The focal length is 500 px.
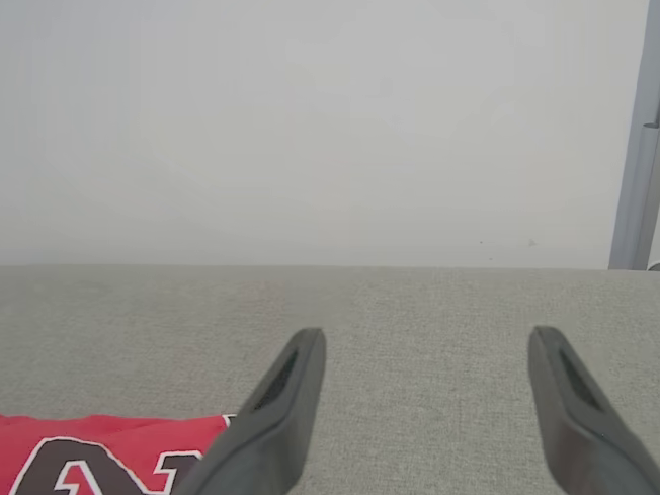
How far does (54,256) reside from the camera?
0.800 m

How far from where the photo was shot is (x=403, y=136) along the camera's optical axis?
60.9cm

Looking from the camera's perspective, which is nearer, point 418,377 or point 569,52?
point 418,377

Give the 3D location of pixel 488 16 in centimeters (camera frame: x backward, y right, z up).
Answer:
(-53.2, 17.4, 25.4)

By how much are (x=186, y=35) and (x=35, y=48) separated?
192 millimetres

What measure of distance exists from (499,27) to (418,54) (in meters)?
0.094

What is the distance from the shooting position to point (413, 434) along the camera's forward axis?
290 millimetres

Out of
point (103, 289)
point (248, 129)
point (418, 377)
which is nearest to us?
point (418, 377)

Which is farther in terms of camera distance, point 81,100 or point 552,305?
point 81,100

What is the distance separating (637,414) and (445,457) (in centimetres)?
12.3

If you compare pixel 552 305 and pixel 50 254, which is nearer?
pixel 552 305

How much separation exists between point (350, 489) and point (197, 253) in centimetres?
53.3

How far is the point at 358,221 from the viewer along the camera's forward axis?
0.673 meters

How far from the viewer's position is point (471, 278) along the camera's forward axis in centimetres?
45.3

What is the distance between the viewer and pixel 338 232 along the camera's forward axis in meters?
0.687

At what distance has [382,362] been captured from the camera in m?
0.350

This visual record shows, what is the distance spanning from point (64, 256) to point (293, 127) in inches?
16.02

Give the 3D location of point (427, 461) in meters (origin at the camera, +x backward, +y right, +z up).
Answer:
(-0.272, 0.055, -0.119)

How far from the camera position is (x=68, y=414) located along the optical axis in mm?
350

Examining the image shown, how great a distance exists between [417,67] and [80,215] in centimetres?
50.8

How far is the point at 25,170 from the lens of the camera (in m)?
0.744

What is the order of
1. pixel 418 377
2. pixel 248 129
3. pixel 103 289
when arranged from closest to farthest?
pixel 418 377, pixel 103 289, pixel 248 129

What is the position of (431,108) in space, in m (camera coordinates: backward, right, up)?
(-0.587, 0.122, 0.165)
